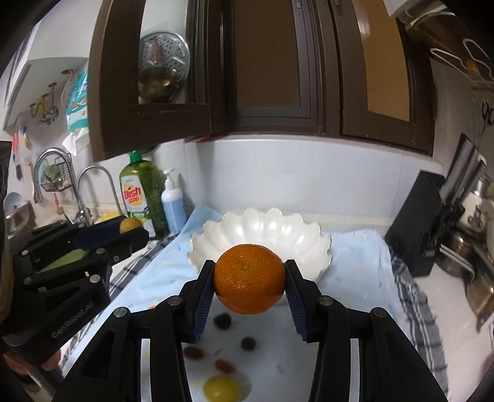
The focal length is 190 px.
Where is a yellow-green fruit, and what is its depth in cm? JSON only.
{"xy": [129, 224], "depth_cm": 13.7}
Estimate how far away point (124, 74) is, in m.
0.18
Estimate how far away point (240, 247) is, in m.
0.11
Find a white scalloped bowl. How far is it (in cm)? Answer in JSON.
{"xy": [294, 239], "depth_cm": 44.7}
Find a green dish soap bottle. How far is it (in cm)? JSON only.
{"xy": [141, 179], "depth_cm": 42.0}
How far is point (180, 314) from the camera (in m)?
0.07
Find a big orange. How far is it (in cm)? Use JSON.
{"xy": [249, 272], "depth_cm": 9.8}
